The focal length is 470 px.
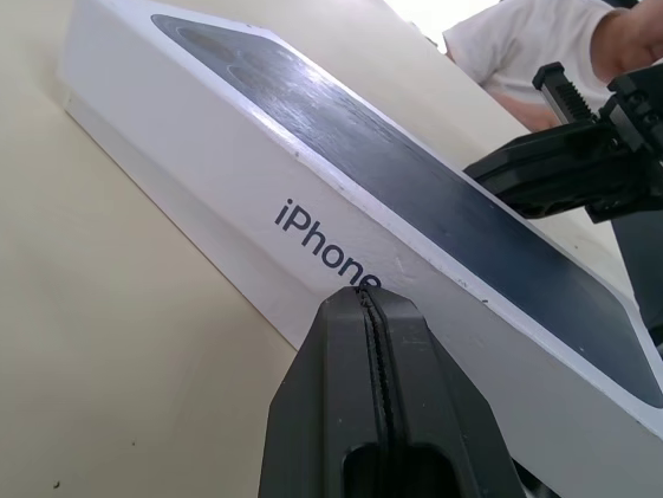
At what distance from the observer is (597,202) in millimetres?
194

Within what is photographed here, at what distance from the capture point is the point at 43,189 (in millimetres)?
113

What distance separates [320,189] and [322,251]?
13 mm

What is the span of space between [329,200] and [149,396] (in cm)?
5.4

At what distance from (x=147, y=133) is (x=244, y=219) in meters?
0.036

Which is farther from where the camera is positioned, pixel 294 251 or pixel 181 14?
pixel 181 14

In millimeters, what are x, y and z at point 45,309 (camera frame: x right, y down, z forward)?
(-58, 12, 91)

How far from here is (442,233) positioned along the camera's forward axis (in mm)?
111

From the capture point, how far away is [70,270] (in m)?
0.101

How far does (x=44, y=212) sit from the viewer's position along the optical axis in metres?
0.108

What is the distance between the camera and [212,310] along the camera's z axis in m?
0.118

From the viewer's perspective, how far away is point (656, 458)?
9.5 cm

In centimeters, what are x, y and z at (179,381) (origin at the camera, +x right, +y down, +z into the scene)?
(-3.3, 2.8, 9.8)

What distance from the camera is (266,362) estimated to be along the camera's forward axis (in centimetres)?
11.6

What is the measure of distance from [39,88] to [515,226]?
0.530 ft

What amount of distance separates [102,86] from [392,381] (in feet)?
0.359

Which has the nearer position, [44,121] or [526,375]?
[526,375]

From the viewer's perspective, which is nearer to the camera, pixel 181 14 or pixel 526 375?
pixel 526 375

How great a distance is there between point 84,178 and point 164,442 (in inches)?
3.02

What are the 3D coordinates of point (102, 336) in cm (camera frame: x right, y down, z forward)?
(-4.8, 1.8, 9.4)

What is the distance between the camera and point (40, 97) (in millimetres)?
136
